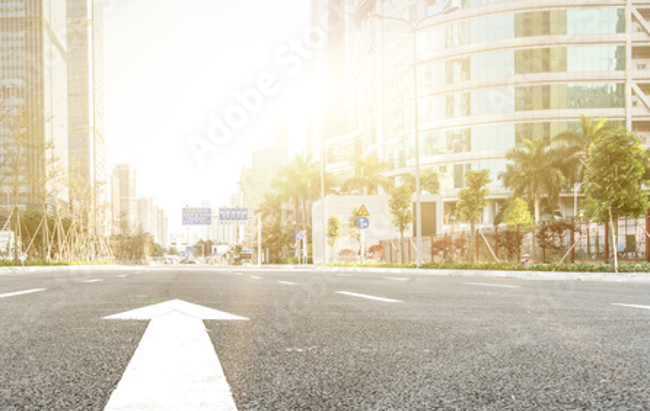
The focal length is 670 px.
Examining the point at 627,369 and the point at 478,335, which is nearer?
the point at 627,369

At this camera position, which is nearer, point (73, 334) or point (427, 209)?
point (73, 334)

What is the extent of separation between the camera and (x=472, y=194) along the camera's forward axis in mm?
46187

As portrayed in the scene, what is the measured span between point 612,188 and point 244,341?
2411 centimetres

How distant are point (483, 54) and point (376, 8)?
19.3 metres

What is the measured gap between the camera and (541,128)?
64864mm

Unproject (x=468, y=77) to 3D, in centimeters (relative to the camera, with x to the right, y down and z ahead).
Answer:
(1207, -1110, 6705)

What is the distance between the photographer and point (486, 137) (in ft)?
216

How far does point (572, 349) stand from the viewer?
11.7 feet

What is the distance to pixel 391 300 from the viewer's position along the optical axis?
7.31 meters

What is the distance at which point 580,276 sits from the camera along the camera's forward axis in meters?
23.7

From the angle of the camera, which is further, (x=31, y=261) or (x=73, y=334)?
(x=31, y=261)

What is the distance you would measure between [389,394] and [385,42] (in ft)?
259

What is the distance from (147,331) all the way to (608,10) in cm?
6923

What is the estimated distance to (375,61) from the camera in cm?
8145

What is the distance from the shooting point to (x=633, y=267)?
23.8 meters

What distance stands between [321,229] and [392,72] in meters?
19.8

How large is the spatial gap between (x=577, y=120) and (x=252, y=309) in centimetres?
6322

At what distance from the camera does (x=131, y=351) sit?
296 centimetres

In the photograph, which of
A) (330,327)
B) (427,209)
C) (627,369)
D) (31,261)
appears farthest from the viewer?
(427,209)

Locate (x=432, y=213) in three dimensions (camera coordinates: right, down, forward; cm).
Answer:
(966, 118, 6945)

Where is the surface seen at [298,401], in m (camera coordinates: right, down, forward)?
(-0.09, 0.60, 2.02)

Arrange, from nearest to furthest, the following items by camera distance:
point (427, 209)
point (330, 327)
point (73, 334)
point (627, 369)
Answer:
1. point (627, 369)
2. point (73, 334)
3. point (330, 327)
4. point (427, 209)
